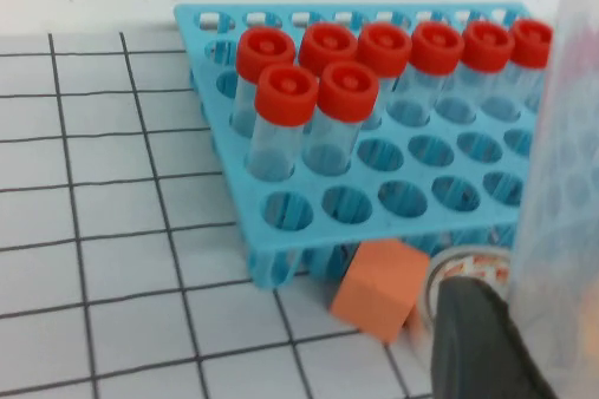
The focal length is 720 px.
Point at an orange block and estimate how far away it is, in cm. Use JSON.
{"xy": [379, 290], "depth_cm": 35.7}
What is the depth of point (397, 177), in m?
0.398
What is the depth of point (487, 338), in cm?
9.2
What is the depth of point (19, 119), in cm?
44.4
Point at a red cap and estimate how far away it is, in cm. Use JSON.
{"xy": [287, 87], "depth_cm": 34.3}
